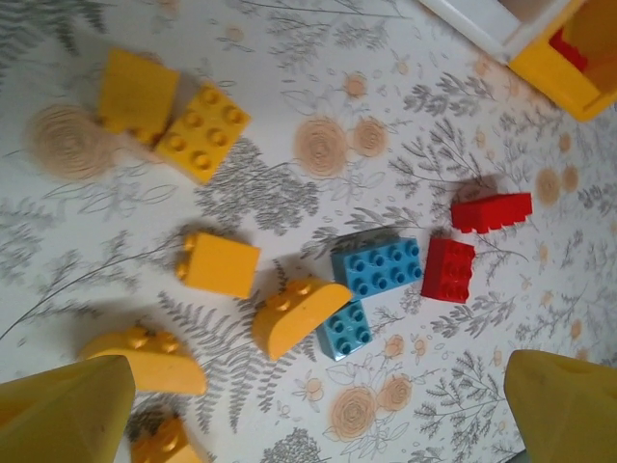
- Tell me how far into the scene the blue brick @ (378, 267) sits, measured from the camera. [inches] No need to be exact.
- 10 in
- How far off is the spot at (443, 258) from whoever took this picture, in inches? No need to be exact.
- 11 in
- Calculate the distance from the blue brick @ (378, 267) to the spot at (571, 126). [inches] No need to be exact.
- 12 in
- From the camera, how far is the red brick @ (449, 269), in inches? No need to be exact.
- 11 in
